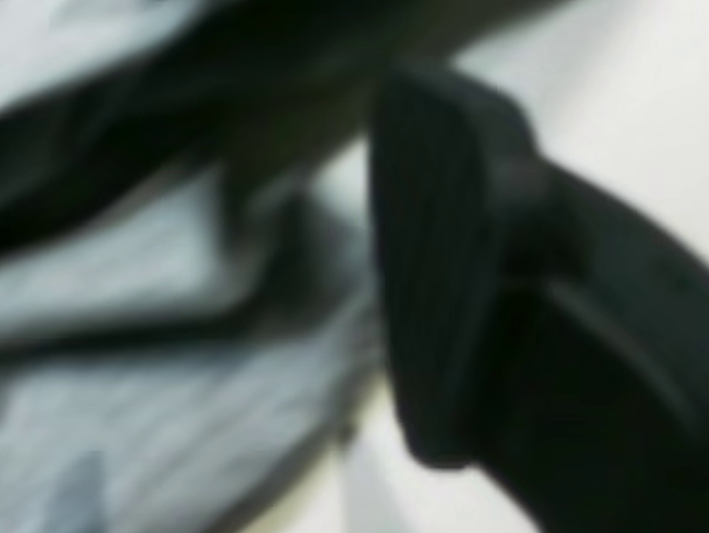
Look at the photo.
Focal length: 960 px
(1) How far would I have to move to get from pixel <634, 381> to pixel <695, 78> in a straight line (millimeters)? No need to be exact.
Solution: 131
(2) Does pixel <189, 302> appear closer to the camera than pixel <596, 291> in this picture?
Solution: no
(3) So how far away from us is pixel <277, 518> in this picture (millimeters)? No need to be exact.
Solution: 199
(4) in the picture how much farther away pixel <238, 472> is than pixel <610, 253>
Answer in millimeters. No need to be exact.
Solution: 117
